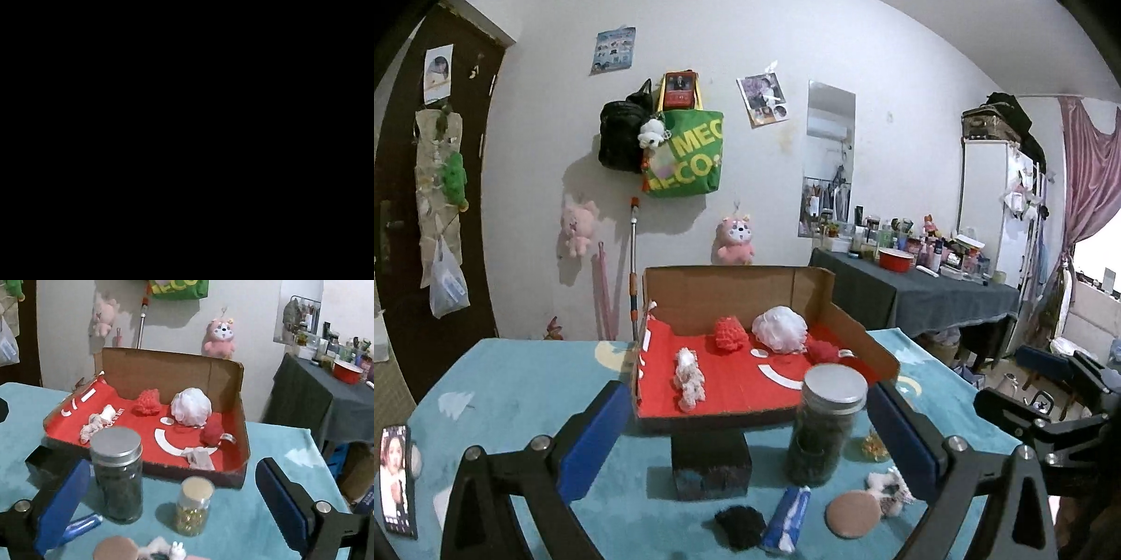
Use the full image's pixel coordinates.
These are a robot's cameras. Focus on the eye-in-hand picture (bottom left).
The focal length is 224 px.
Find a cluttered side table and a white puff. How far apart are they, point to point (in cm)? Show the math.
Cluttered side table: at (361, 399), depth ≈ 65.5 cm
White puff: at (191, 407), depth ≈ 47.3 cm
Offset across the image ≈ 71.6 cm
Depth offset = 65.5 - 47.3 = 18.2 cm
Straight-line distance = √(offset across the image² + depth offset²) = √(71.6² + 18.2²) = 73.9 cm
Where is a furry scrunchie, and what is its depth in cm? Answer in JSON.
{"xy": [160, 559], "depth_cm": 20.9}
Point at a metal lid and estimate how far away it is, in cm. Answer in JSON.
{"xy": [116, 444], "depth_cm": 22.5}
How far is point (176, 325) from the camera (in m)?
1.330
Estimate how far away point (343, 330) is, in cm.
109.2
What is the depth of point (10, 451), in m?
0.352
